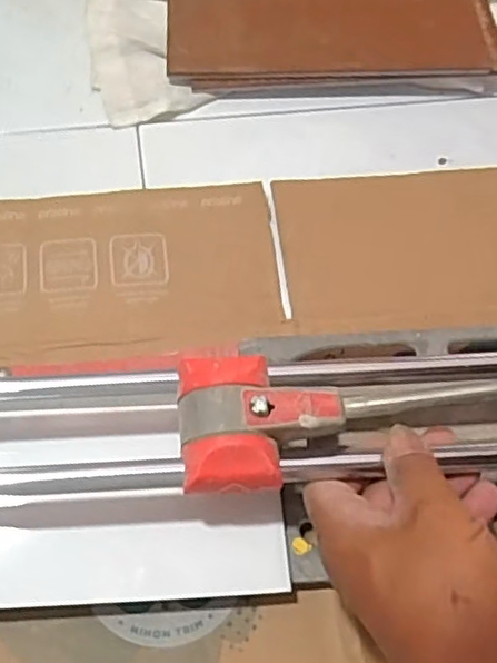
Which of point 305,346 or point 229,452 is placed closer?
point 229,452

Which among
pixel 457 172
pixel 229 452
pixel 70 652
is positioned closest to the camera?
pixel 229 452

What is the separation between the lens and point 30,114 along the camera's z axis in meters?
0.55

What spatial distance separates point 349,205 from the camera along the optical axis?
531 millimetres

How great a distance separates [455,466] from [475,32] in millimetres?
379

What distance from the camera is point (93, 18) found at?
1.870 feet

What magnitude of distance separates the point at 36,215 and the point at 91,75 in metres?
0.15

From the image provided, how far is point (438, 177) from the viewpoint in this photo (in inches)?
21.61

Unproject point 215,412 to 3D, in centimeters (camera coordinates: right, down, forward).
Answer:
(-1.8, 3.9, 34.6)

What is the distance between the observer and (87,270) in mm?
482

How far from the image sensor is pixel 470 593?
0.29m

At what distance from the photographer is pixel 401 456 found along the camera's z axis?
353 millimetres

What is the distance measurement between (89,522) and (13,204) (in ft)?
0.79

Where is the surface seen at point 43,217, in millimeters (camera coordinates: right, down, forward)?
(-149, -83, 493)

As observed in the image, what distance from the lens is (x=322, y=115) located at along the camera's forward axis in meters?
0.58

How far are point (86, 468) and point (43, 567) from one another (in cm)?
7.1

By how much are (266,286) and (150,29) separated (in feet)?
0.83

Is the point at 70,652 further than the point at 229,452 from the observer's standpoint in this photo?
Yes

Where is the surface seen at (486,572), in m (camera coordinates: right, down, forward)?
(0.090, 0.093, 0.291)

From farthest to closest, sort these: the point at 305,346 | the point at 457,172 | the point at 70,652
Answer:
the point at 457,172, the point at 305,346, the point at 70,652

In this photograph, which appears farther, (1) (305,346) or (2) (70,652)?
(1) (305,346)

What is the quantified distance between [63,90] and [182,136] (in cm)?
10.5

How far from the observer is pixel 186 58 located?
0.55 metres
